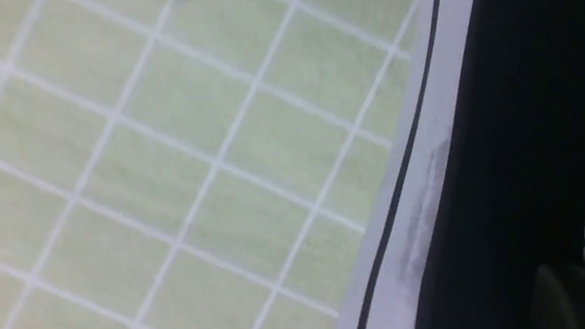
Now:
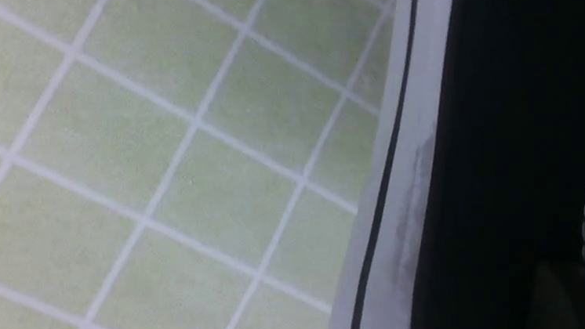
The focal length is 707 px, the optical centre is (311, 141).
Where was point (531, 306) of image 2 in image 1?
on the gripper
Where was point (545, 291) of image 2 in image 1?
on the gripper
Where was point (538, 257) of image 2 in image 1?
on the gripper
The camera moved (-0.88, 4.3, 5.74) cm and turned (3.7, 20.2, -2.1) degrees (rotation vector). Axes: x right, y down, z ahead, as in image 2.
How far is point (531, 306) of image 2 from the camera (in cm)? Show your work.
Same point in image 1: it moves with the camera, so can't triangulate
Depth ≈ 11.7 cm
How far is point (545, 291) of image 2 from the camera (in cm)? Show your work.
Same point in image 1: it moves with the camera, so can't triangulate
Depth ≈ 10.8 cm
